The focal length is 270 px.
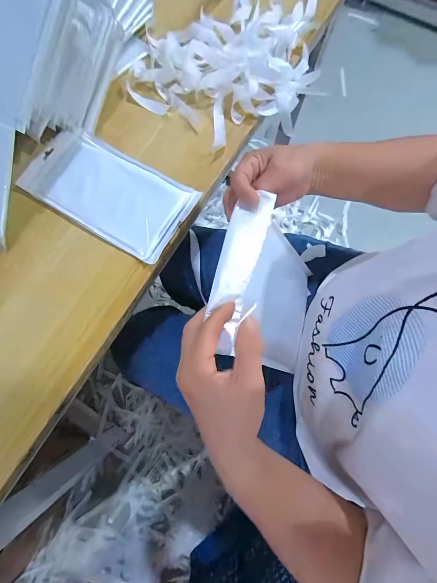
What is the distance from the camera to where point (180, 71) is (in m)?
0.419

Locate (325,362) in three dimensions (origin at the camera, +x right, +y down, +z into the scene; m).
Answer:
(0.126, 0.084, 0.312)

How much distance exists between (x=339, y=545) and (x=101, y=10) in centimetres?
68.2

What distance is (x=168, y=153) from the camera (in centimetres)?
42.0

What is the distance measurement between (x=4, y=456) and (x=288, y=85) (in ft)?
2.132

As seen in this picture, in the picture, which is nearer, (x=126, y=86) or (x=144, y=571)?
(x=126, y=86)

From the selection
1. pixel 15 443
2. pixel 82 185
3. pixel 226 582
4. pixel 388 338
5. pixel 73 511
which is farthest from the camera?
pixel 73 511

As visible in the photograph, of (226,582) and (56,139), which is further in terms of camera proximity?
(226,582)

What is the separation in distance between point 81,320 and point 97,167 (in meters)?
0.232

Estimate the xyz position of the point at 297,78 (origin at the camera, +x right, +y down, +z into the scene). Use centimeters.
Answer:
(12.6, -34.0, 42.5)

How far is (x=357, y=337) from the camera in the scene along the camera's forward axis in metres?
0.280

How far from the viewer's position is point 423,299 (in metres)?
0.220

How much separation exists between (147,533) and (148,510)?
0.188 feet

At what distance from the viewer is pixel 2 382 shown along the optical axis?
348 millimetres

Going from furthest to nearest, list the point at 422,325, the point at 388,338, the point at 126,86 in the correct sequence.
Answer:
the point at 126,86 > the point at 388,338 > the point at 422,325

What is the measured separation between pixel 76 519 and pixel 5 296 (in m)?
0.908

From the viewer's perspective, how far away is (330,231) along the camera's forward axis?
3.620 ft

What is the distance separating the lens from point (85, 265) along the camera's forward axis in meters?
0.373

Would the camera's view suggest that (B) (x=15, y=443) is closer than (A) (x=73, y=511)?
Yes

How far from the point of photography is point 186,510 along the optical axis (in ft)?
2.925

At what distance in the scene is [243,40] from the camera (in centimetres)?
41.9

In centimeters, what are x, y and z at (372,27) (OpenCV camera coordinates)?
(73.4, -125.6, 126.3)

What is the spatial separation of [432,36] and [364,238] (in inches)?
44.35
